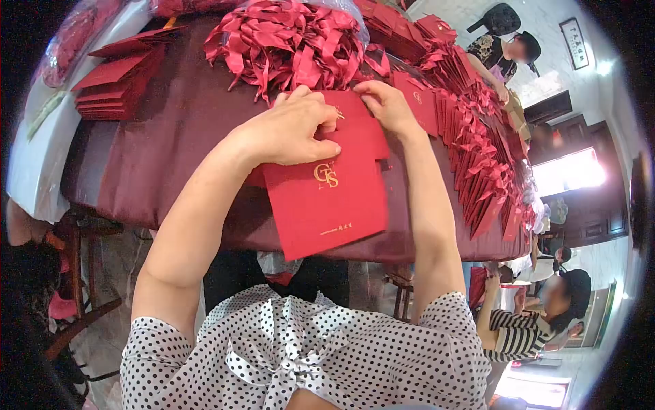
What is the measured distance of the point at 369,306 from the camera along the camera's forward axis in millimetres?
1202

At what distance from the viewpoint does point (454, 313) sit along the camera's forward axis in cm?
19.1

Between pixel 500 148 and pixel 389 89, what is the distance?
507 mm

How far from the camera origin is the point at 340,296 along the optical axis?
3.681 feet

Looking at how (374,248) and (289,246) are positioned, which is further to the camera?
(374,248)

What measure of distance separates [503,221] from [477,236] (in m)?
0.257

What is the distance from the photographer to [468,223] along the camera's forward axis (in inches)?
17.82

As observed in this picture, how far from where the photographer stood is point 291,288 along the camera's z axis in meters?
1.030

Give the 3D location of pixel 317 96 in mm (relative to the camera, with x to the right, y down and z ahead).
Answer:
(-11, -125, 221)

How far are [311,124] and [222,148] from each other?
0.086 m

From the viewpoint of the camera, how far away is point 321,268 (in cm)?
106.4

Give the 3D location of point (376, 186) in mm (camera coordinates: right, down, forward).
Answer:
(70, -26, 294)

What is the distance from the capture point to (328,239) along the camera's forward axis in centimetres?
25.1

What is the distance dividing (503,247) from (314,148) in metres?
0.792

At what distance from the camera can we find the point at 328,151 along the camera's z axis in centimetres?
21.9

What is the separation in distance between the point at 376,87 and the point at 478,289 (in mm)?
944

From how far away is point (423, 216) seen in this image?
299mm

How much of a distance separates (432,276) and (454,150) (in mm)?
355

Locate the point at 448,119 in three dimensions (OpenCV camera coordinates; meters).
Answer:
(0.327, -0.226, 0.459)
